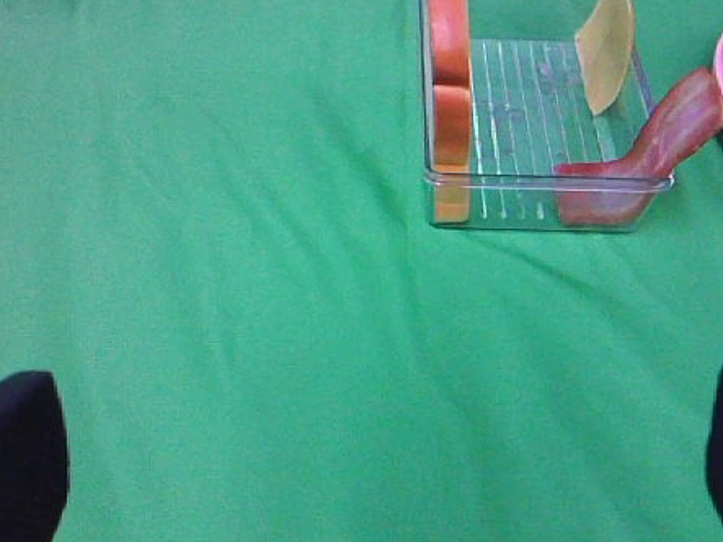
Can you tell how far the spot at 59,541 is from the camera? 35.3 cm.
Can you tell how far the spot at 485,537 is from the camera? 35.5 cm.
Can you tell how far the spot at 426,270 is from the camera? 43.8 cm.
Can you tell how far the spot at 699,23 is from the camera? 57.3 cm.
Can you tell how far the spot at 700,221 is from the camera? 46.3 cm.
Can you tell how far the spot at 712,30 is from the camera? 56.8 cm.
